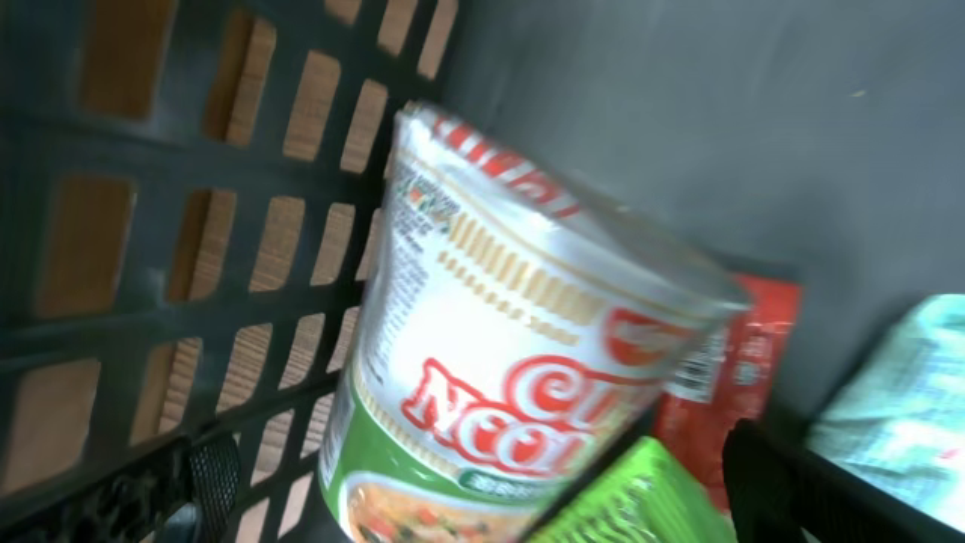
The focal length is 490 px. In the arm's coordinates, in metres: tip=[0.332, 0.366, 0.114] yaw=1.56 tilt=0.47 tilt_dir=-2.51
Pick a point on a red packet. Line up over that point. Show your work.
Red packet: at (718, 389)
Spot straight below the gripper: (495, 425)
Offset right in the picture ≈ 0.056 m
Offset up in the picture ≈ -0.009 m, ignoring height (the point only appears above the landing spot because of the viewpoint)
Picture right, in the arm's axes = (cos(yaw), sin(yaw)) = (cos(1.56), sin(1.56)) = (0.011, 1.000)
Picture up, in the arm's axes = (-sin(yaw), cos(yaw)) = (-1.000, 0.011)
Move = offset right × picture right + offset up × picture up = 0.056 × (0.011, 1.000) + (-0.009) × (-1.000, 0.011) = (0.010, 0.056) m
New position = tip + move = (0.332, 0.366) + (0.010, 0.056) = (0.342, 0.422) m
Length of the move = √(0.010² + 0.056²) = 0.057 m
Lined up to begin with (within 0.02 m)? 0.057 ≥ 0.02, so no
